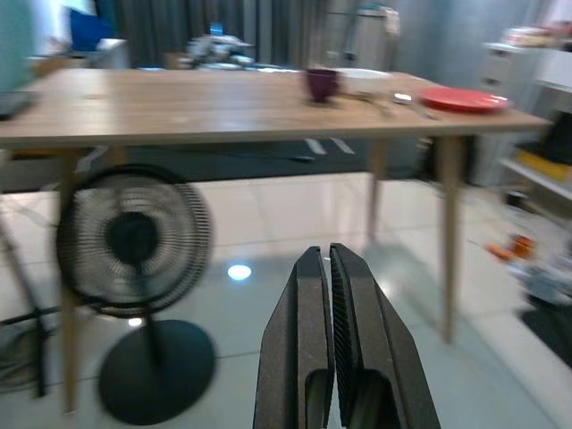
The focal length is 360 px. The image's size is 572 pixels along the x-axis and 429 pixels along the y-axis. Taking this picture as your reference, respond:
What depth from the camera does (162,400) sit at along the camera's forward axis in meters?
0.89

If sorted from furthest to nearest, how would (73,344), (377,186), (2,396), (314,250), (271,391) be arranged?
(377,186) → (2,396) → (73,344) → (314,250) → (271,391)

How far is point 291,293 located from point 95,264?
0.71 metres

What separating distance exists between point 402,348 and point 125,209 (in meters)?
0.72

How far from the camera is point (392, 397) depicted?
6.4cm

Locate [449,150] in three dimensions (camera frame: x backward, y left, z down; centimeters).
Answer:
(-82.7, -37.4, -14.0)

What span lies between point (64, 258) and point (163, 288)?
0.627 feet

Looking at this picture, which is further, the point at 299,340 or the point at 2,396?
the point at 2,396

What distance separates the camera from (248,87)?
954 mm

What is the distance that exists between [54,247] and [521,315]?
1.41 metres

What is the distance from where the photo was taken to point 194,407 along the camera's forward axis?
90.7cm

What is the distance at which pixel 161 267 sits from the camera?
0.75m

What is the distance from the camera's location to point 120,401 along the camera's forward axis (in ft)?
2.89

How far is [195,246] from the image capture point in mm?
779

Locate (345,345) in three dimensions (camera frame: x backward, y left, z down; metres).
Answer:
(-0.073, -0.012, 0.027)

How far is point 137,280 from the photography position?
72.2 cm

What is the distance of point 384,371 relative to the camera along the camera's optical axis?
66 mm

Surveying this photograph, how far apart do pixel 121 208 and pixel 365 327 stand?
0.72 m

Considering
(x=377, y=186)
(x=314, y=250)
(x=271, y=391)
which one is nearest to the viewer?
(x=271, y=391)

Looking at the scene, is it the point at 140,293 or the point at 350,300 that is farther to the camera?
the point at 140,293

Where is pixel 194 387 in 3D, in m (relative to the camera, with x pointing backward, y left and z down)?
(-0.924, 0.239, 0.455)

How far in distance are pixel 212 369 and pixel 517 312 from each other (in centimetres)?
105.6

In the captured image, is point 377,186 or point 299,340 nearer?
point 299,340
